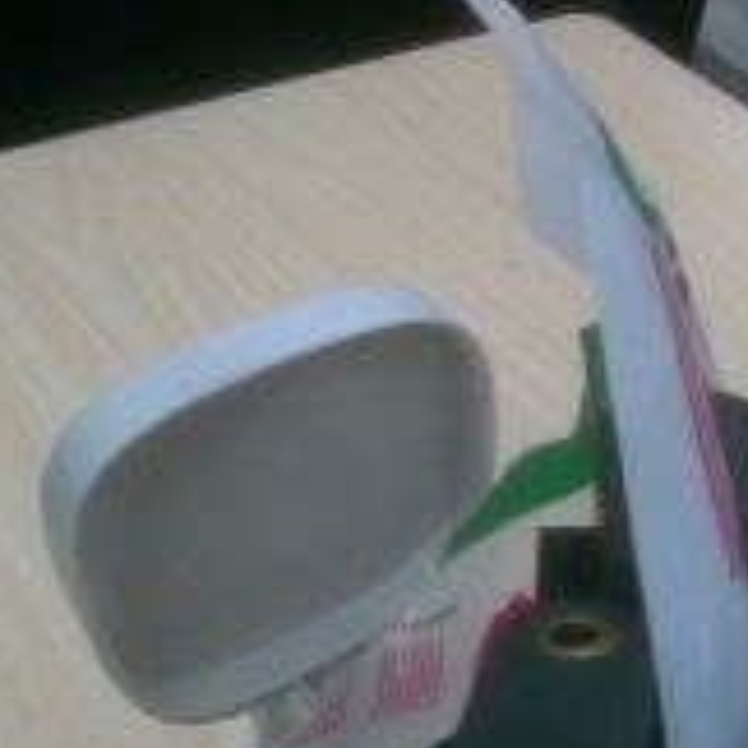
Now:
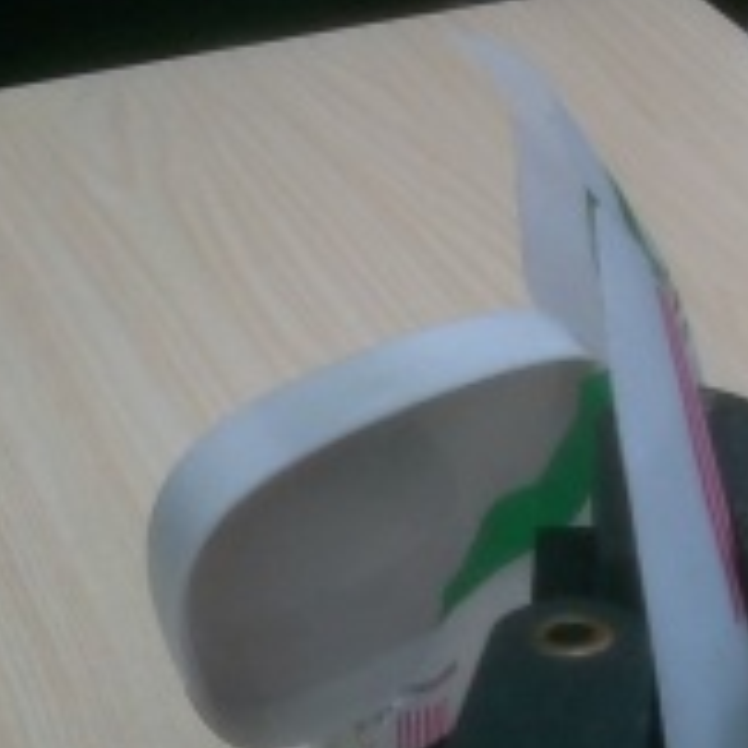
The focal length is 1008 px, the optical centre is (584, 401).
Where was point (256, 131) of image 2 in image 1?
[196, 185]
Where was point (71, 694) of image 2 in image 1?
[34, 721]
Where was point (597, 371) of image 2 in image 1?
[449, 332]
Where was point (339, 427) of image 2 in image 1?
[203, 389]
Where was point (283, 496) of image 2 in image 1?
[159, 456]
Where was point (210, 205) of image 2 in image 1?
[154, 256]
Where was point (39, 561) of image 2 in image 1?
out of view
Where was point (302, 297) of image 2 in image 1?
hidden
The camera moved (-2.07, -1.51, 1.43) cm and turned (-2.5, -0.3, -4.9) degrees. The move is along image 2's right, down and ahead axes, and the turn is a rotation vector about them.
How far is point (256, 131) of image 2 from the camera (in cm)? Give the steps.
Same point in image 1: (196, 185)
Lens distortion: small
Corrected for the turn = (196, 185) rotated by (2.5, 0.3, 4.9) degrees = (220, 106)
Parallax in x = 220 - 256 = -36 px
Pixels from centre = 220 - 584 = -364 px
Depth = (focal length · move right - pixels from centre · move ahead) / parallax = (1008 · (-2.07) - (-364) · 1.43) / (-36) = (-2086.56 - (-520.52)) / (-36) = -1566.04 / (-36) = 43.5 cm
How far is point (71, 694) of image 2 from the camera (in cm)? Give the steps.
Same point in image 1: (34, 721)
Lens distortion: small
Corrected for the turn = (34, 721) rotated by (2.5, 0.3, 4.9) degrees = (24, 625)
Parallax in y = 625 - 694 = -69 px
Pixels from centre = 625 - 401 = 224 px
Depth = (focal length · move down - pixels from centre · move ahead) / parallax = (1008 · (-1.51) - 224 · 1.43) / (-69) = (-1522.08 - 320.32) / (-69) = -1842.4 / (-69) = 26.7 cm
